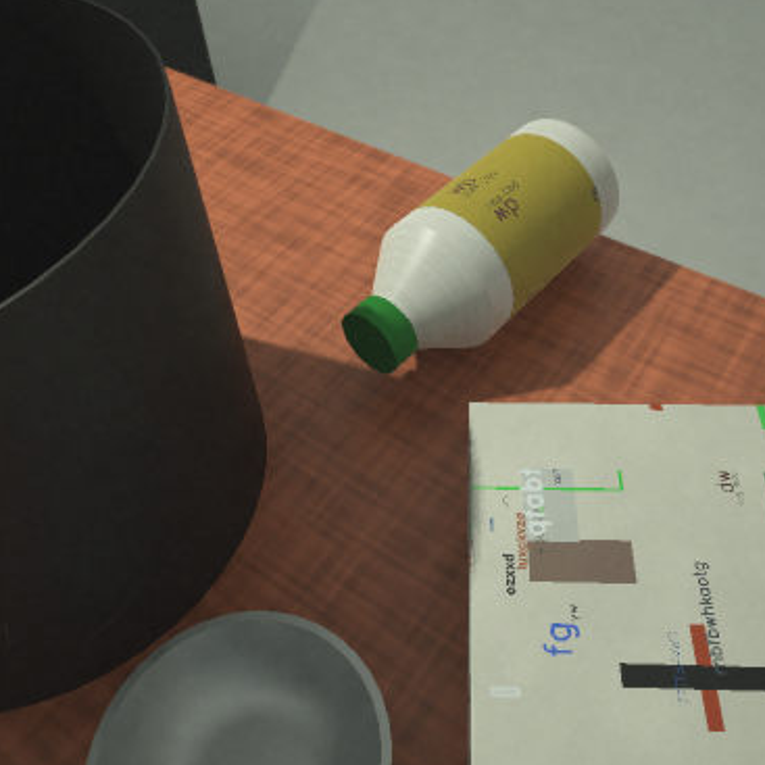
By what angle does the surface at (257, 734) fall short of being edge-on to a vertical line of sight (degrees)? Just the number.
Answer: 90
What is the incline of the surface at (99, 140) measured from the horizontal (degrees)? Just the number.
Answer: 90
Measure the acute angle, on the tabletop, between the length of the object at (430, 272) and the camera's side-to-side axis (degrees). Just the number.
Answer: 48
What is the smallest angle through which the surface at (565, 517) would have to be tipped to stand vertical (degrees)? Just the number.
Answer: 90
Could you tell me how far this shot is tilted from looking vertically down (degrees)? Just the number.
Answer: 39
